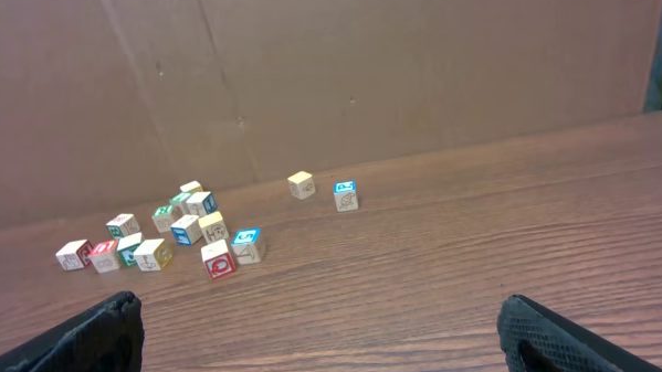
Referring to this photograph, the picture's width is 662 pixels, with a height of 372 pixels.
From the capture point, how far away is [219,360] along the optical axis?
1.039ft

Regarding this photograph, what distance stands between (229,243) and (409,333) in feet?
0.904

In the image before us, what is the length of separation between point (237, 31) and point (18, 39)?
347mm

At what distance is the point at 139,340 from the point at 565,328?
0.101m

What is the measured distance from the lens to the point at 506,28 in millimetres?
518

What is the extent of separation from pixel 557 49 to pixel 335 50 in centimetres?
33.2

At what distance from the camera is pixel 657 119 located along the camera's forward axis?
532 millimetres

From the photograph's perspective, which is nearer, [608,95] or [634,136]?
[634,136]

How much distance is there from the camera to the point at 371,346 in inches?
11.69

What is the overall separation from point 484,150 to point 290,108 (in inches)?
12.53

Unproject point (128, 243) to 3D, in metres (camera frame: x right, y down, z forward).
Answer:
(-0.271, 0.077, 0.477)

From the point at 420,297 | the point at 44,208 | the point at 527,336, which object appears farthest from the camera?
the point at 44,208

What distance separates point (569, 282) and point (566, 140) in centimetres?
31.2

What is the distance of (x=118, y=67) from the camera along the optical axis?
1.844 ft

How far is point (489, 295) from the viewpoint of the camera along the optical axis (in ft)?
1.032

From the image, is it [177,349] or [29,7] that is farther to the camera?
[29,7]

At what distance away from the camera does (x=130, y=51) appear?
1.803 ft

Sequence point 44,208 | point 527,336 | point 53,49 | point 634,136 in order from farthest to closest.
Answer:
point 44,208 > point 53,49 > point 634,136 > point 527,336

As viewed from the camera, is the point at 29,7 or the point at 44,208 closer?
the point at 29,7

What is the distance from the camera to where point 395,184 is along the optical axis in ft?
1.735

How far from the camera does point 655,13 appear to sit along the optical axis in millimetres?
503

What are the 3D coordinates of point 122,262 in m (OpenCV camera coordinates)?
(-0.288, 0.105, 0.491)

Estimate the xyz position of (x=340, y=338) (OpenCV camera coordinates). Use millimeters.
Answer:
(9, 131, 310)
